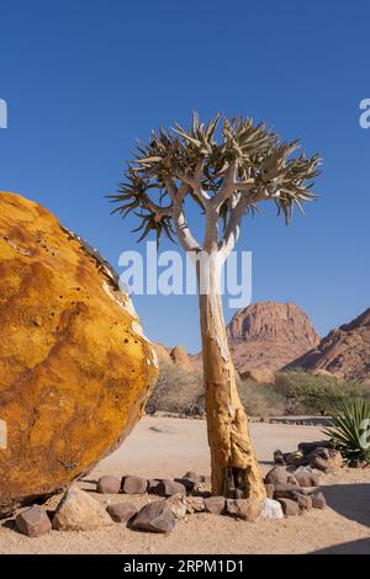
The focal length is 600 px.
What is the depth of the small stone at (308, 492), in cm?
782.2
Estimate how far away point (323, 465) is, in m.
9.094
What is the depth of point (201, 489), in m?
7.525
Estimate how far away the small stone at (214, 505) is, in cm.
630.1
